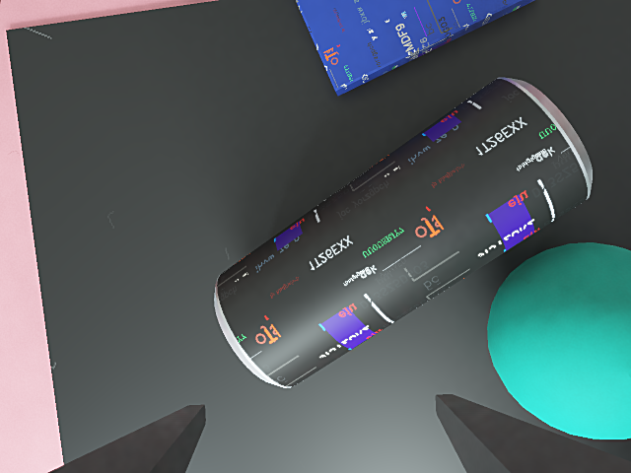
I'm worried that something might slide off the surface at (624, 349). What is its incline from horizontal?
roughly 10 degrees

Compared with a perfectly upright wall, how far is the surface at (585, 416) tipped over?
roughly 54 degrees

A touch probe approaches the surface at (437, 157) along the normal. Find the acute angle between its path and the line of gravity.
roughly 37 degrees

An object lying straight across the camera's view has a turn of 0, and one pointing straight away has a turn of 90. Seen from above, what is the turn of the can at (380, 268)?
roughly 35 degrees

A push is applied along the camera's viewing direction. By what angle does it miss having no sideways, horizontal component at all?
roughly 10 degrees

